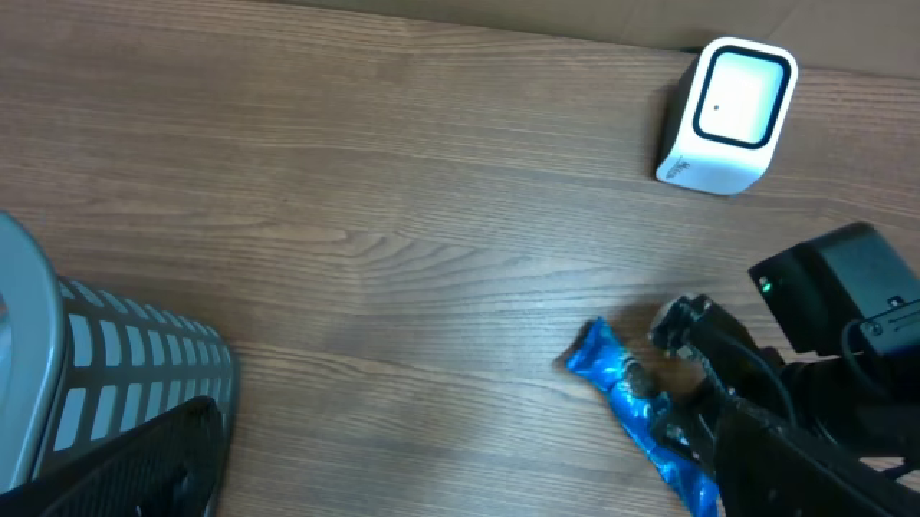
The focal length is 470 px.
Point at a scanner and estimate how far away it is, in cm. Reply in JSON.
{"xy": [726, 117], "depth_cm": 42.4}
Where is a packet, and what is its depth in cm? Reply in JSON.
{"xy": [631, 402], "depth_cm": 42.0}
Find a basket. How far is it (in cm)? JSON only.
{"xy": [117, 375], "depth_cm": 25.1}
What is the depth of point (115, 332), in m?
0.259
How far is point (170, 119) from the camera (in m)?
0.495
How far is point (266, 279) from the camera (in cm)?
46.3
